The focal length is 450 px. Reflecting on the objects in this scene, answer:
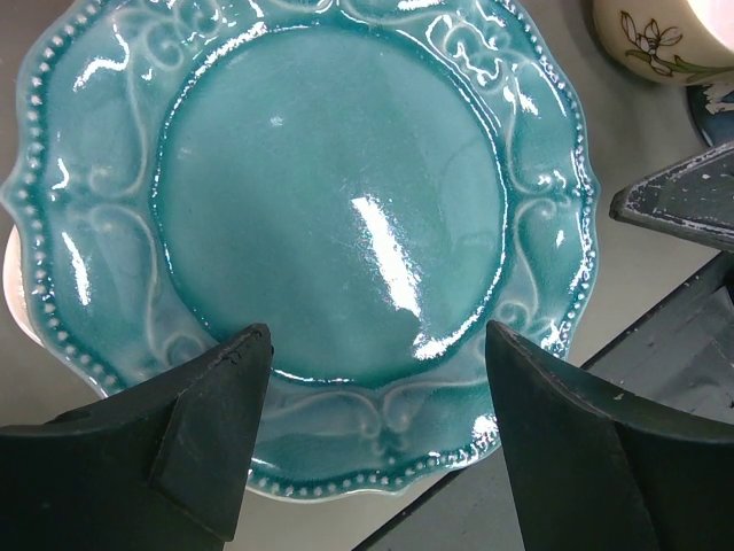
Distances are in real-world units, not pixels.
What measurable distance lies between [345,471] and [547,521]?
0.226 ft

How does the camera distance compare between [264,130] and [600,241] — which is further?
[600,241]

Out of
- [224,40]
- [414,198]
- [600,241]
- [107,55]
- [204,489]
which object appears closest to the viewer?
[204,489]

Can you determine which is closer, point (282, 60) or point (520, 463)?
point (520, 463)

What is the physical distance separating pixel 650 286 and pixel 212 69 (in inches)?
9.91

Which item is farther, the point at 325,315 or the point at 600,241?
the point at 600,241

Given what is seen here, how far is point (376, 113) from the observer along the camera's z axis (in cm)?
17.1

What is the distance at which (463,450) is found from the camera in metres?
0.159

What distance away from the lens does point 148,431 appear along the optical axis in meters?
0.073

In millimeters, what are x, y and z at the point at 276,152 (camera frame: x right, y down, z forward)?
(-34, -44, 157)

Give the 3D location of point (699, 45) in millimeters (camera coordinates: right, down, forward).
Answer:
(147, -104, 200)

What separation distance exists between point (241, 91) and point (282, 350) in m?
0.091

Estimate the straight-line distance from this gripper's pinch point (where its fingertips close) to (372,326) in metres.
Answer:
0.015

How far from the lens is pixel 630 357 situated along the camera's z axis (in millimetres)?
248

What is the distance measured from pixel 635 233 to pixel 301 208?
201 millimetres

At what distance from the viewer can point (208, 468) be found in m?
0.097

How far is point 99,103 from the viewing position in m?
0.129

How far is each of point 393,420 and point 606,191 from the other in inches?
7.16

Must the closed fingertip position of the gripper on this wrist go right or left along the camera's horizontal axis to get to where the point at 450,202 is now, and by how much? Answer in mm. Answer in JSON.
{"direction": "right", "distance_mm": 30}

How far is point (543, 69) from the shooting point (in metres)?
0.180

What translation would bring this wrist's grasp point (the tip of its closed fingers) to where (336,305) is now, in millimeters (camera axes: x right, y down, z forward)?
(-14, -9, 12)

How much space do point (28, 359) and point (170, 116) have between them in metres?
0.099

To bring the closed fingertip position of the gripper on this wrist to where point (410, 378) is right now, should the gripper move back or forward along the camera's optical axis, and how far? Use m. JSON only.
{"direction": "forward", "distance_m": 0.019}

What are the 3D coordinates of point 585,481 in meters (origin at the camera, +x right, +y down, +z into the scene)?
(0.036, 0.035, 0.075)

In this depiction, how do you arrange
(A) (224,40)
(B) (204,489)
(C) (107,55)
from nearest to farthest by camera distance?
(B) (204,489) → (C) (107,55) → (A) (224,40)

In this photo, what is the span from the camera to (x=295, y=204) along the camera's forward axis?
0.158 m

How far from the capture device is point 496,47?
6.99 inches
